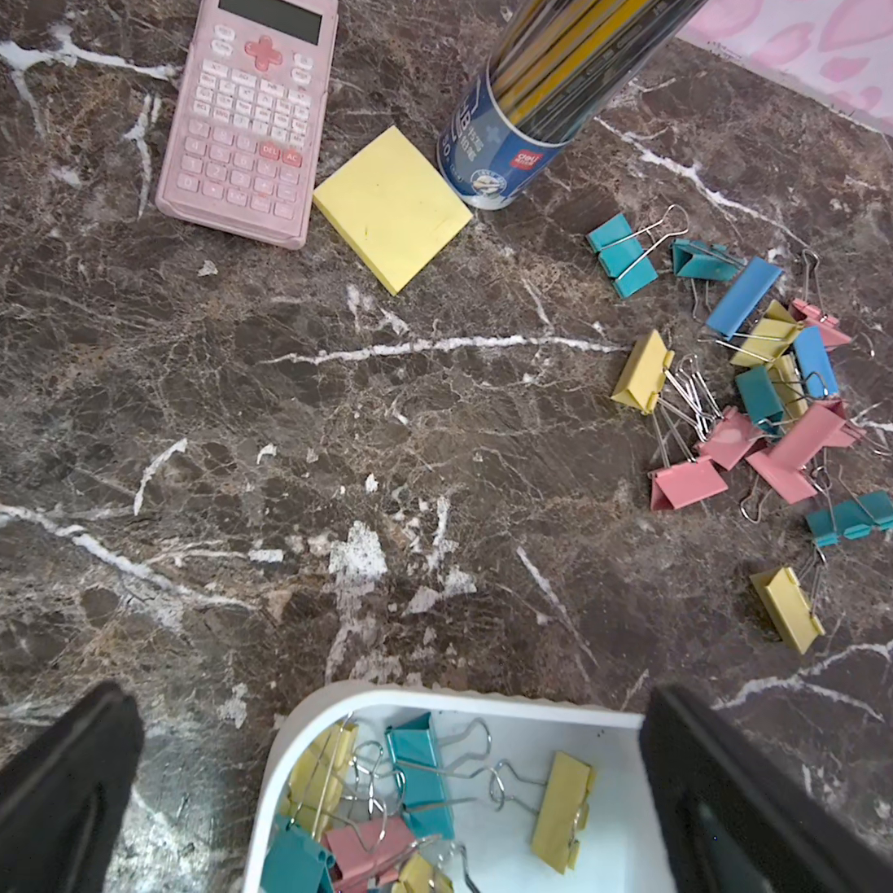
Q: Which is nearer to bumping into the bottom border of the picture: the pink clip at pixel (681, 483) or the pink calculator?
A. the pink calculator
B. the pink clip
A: B
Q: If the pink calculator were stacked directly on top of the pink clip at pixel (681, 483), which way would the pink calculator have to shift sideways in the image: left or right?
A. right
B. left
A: A
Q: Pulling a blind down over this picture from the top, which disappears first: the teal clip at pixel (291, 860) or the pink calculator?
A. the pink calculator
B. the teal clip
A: A
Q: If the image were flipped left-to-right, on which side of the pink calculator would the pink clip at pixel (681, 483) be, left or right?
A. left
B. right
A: A
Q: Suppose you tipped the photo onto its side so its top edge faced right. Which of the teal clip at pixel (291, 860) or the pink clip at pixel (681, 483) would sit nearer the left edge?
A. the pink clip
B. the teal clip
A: B
